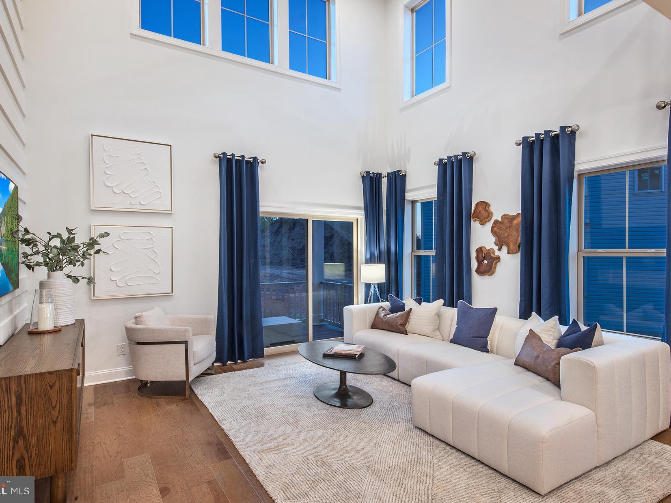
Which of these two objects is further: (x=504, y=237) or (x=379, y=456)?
(x=504, y=237)

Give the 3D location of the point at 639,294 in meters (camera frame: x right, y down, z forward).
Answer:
(2.59, 0.37, 3.49)

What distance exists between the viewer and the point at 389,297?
539 centimetres

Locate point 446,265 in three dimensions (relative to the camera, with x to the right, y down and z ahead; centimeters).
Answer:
(134, 17, 495)

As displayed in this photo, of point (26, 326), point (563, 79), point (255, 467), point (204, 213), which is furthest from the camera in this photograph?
point (204, 213)

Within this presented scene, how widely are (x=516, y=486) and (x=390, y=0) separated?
640cm

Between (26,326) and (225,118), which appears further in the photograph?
(225,118)

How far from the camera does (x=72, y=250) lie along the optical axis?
3.46m

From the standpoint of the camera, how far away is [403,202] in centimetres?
580

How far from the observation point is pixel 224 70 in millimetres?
5068

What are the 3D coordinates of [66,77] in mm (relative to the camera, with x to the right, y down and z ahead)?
(-2697, -1749, 4213)

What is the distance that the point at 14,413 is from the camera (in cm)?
196

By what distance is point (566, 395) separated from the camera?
8.45 ft

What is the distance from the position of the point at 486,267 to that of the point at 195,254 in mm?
3343

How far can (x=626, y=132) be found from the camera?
11.2 feet

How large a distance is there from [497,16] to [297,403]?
4540mm

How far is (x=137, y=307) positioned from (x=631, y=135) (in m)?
4.99

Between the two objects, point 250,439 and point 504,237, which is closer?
point 250,439

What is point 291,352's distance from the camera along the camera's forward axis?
217 inches

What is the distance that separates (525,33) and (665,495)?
4136 mm

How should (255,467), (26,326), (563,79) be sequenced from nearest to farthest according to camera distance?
(255,467) → (26,326) → (563,79)

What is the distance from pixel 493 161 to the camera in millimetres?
4591

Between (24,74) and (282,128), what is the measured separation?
269cm
